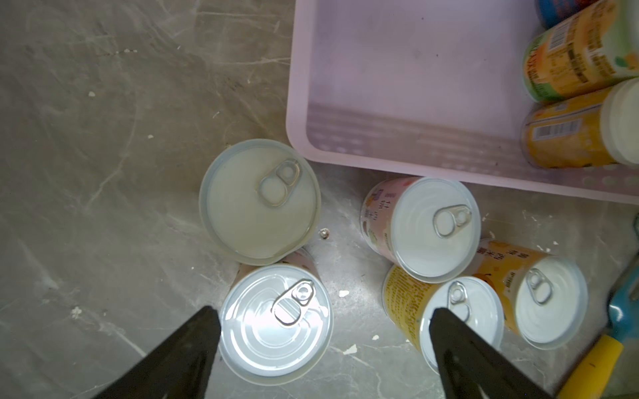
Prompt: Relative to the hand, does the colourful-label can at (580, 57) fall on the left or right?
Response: right

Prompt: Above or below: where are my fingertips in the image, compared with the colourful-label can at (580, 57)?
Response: below

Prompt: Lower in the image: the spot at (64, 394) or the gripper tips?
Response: the spot at (64, 394)

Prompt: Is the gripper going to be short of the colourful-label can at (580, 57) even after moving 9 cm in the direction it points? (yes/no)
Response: yes

